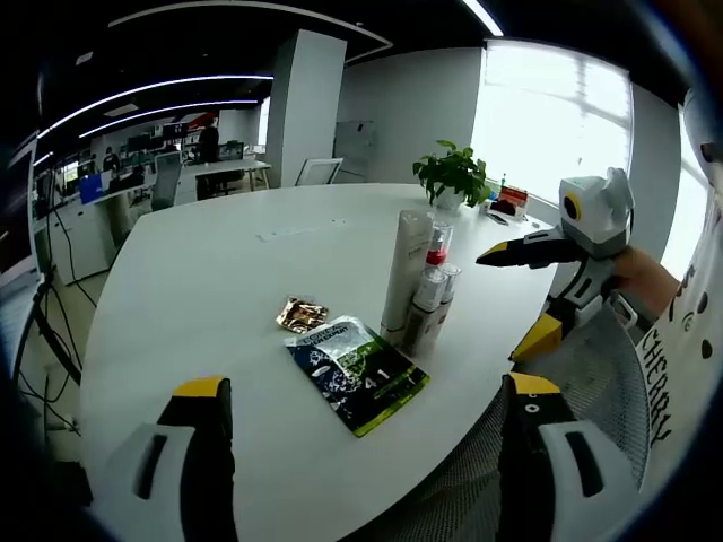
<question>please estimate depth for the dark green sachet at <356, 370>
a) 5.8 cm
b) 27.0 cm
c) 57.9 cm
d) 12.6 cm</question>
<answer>b</answer>
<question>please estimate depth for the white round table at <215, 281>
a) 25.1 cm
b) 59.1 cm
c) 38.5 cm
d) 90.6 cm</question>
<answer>c</answer>
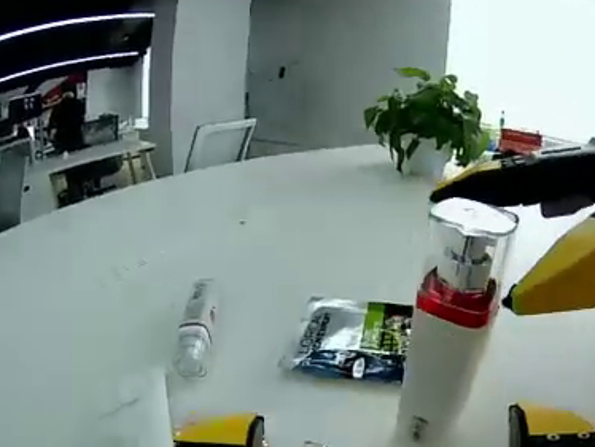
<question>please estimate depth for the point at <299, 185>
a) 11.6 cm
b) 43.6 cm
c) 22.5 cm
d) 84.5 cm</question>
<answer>d</answer>
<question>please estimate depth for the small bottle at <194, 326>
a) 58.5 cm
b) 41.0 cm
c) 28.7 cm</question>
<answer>c</answer>
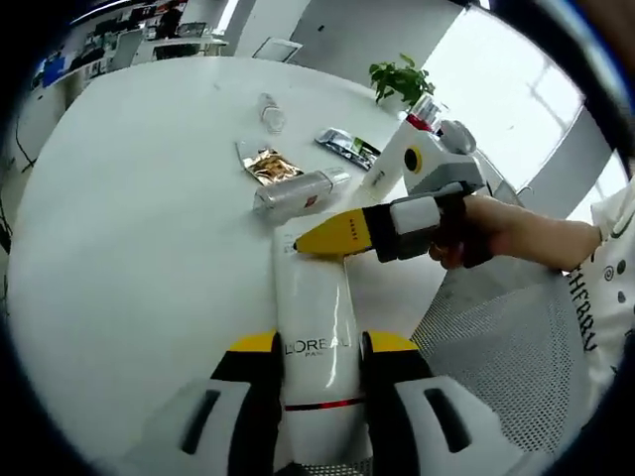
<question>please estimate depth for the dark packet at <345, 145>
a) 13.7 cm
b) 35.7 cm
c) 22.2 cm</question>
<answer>b</answer>
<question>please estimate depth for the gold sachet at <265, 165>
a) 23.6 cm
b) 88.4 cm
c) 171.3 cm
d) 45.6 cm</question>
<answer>a</answer>
